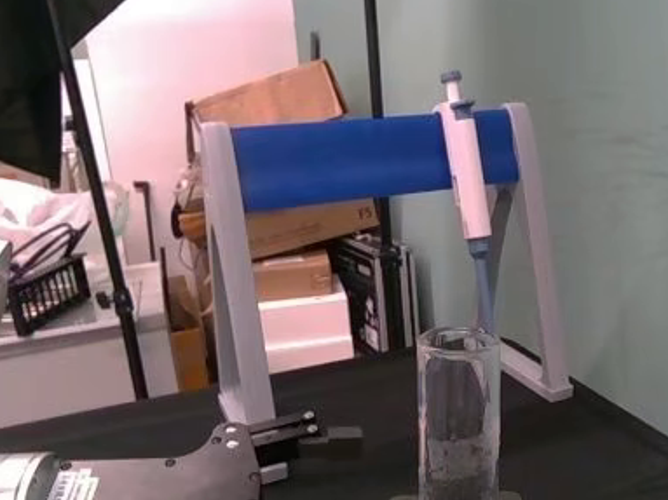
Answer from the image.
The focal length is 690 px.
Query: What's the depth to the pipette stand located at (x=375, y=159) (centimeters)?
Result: 59.0 cm.
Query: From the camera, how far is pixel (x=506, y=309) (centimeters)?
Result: 134.4 cm.
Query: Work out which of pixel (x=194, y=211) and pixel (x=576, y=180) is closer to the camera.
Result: Pixel (x=576, y=180).
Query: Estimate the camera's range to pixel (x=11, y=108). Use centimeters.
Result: 108.6 cm.
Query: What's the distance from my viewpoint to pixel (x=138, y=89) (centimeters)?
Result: 254.8 cm.
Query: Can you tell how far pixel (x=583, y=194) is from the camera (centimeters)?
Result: 105.6 cm.
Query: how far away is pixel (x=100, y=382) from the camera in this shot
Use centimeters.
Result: 119.3 cm.
